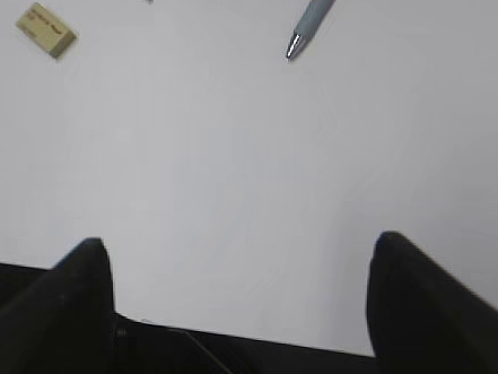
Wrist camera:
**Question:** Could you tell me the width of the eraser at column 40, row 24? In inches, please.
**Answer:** I'd estimate 0.9 in.

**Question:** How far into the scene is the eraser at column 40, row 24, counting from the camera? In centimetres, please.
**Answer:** I'd say 36.4 cm.

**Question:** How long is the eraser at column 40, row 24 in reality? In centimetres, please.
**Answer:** About 3.5 cm.

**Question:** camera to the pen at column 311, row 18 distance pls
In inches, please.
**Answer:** Close to 14.0 in.

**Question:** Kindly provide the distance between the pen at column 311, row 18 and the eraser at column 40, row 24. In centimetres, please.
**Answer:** The distance is about 17.6 cm.

